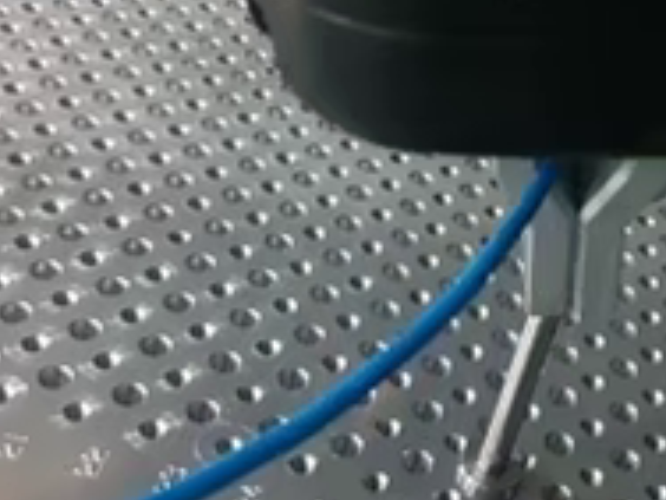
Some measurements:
What is the distance between point x=12, y=210 and the post seen at x=508, y=402, measured point to point? Use mm.
The distance separating point x=12, y=210 and the post seen at x=508, y=402 is roughly 175 millimetres.
Which of the two, point x=93, y=228 or the post seen at x=508, y=402, is further from the camera?
Out of point x=93, y=228 and the post seen at x=508, y=402, the one further from the camera is point x=93, y=228.
For this image, determine the depth of point x=58, y=232. Use mm.
Point x=58, y=232 has a depth from the camera of 353 millimetres.
